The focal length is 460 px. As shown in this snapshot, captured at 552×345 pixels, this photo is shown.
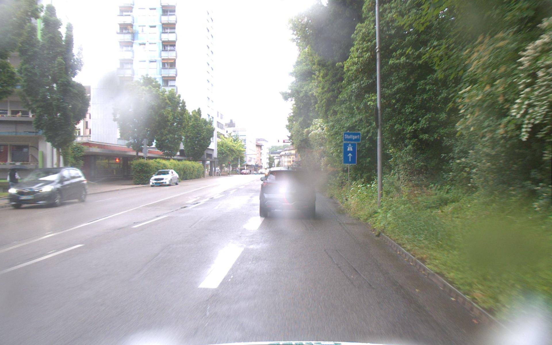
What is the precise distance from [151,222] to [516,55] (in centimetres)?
964

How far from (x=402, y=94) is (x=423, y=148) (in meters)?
2.04

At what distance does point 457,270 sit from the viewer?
6213 mm

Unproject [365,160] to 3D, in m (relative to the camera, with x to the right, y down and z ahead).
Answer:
(3.77, -0.37, 20.55)

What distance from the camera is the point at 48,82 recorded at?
2584 centimetres

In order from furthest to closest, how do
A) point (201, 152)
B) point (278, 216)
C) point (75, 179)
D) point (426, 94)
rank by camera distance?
point (201, 152), point (75, 179), point (278, 216), point (426, 94)

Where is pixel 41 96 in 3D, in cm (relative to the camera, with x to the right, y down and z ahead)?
(-1384, -406, 2685)

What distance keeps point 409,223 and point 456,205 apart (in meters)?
3.10

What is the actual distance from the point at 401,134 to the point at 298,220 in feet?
12.7

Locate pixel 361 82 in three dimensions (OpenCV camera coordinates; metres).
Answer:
(2.50, -2.57, 14.31)

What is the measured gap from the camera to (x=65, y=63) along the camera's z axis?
25608mm

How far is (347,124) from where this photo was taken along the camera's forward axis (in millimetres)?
20428

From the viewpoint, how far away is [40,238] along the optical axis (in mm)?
9984

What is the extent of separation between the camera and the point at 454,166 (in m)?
12.4

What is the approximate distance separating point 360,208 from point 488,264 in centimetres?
1028

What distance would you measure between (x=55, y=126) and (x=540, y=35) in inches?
995

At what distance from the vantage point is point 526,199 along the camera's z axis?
27.5 ft

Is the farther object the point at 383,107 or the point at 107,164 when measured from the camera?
the point at 107,164

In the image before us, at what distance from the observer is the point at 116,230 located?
37.6 feet

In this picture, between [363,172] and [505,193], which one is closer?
[505,193]

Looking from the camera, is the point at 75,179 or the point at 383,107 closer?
the point at 383,107

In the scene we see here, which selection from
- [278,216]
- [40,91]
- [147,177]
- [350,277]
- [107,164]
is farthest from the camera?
[107,164]

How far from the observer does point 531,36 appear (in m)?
7.86
